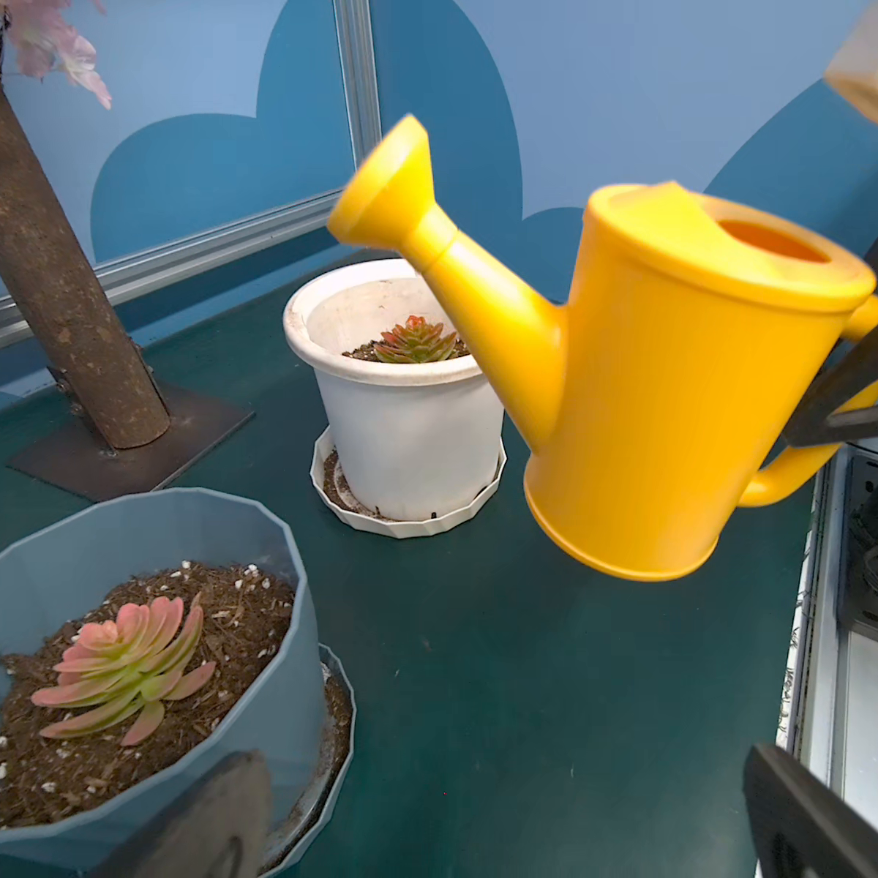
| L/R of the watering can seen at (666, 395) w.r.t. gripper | Right |
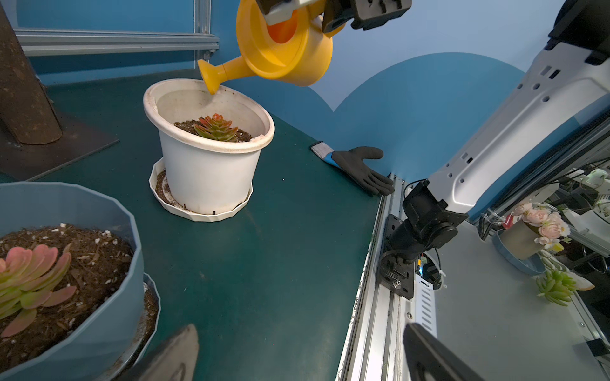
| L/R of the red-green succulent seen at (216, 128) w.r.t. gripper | Left |
